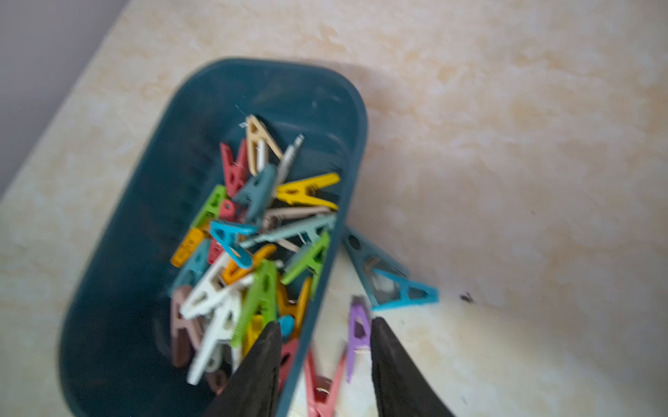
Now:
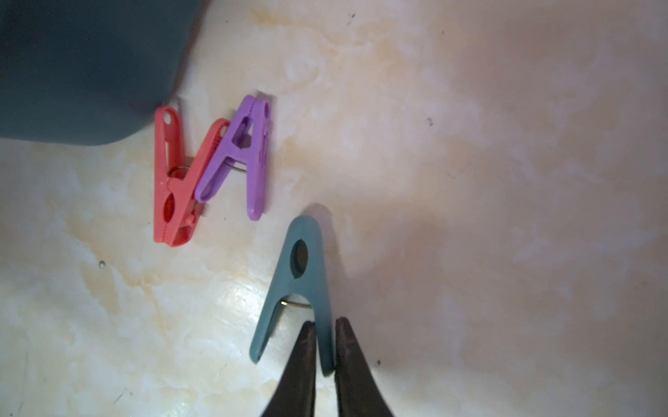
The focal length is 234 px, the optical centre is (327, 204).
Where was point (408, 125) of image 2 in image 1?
[450, 403]
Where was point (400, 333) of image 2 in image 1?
out of view
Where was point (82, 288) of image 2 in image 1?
out of view
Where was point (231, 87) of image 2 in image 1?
[329, 368]
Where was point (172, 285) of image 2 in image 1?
out of view
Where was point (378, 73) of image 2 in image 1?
[424, 363]
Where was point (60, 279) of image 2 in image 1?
out of view
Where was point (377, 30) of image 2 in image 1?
[419, 333]
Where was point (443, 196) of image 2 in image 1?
out of view
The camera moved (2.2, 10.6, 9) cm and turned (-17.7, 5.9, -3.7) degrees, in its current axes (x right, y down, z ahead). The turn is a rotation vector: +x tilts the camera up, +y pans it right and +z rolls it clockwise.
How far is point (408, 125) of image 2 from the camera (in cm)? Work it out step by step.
In image 1: (450, 403)
Lens distortion: small, but non-square pixels can throw off triangulation
Depth by eye ≈ 10.3 cm
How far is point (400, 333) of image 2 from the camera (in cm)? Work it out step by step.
In image 1: out of view, so can't triangulate
Depth by eye ≈ 10.4 cm
